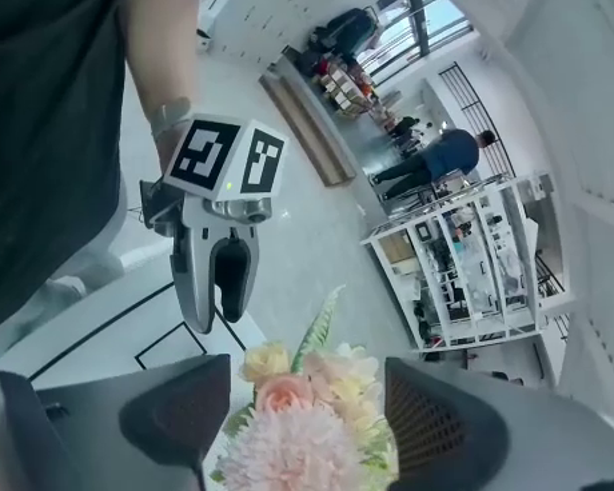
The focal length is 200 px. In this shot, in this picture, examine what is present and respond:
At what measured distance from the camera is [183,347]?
0.276 m

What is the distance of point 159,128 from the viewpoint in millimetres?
159

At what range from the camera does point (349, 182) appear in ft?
9.702

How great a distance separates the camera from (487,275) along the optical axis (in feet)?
6.402

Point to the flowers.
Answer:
(296,466)

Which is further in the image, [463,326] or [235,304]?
[463,326]

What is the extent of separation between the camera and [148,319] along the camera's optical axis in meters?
0.256

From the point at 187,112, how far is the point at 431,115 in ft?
25.599

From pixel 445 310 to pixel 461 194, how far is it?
175.0 cm

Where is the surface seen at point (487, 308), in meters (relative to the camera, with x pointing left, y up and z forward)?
(-2.380, -0.785, 2.026)

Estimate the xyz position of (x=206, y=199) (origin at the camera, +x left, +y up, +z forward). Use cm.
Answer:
(8.5, 4.0, 15.9)

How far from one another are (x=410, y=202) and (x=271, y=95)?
10.784 ft

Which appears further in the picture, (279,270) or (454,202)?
(454,202)

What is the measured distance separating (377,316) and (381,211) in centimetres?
154.2

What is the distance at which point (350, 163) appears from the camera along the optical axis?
8.944ft

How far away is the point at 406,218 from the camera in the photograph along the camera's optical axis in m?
2.523

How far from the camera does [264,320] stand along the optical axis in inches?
55.16

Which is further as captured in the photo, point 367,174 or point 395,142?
point 395,142
